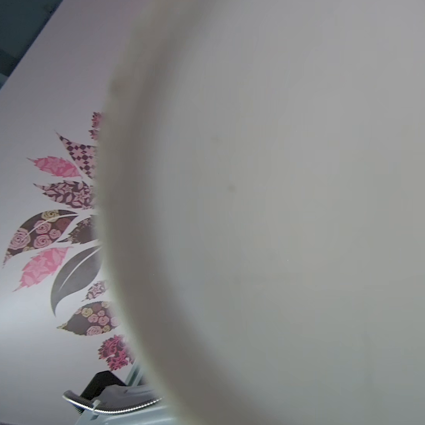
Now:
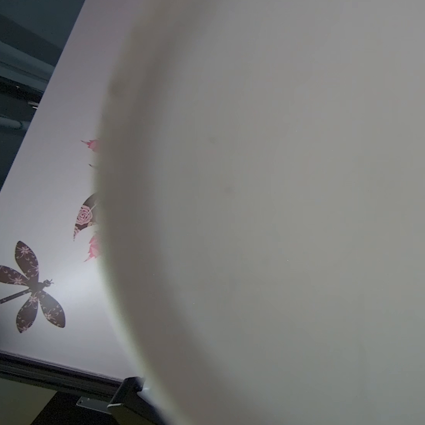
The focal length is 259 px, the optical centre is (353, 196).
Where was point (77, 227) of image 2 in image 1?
[9, 252]
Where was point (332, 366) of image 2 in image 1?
[290, 387]
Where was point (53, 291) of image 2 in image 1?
out of view
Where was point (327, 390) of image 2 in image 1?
[284, 408]
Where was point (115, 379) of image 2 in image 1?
out of view
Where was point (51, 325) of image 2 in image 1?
out of view
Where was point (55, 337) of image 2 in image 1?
out of view
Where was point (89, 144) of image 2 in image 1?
[36, 162]
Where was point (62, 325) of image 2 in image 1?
out of view
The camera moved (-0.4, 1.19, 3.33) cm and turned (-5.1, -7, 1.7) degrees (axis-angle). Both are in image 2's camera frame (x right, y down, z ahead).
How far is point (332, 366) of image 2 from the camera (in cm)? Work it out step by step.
Same point in image 1: (290, 387)
Lens distortion: small, but non-square pixels can throw off triangulation
Depth ≈ 11.9 cm
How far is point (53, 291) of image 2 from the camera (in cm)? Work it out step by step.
Same point in image 1: out of view, so can't triangulate
Depth ≈ 62.1 cm
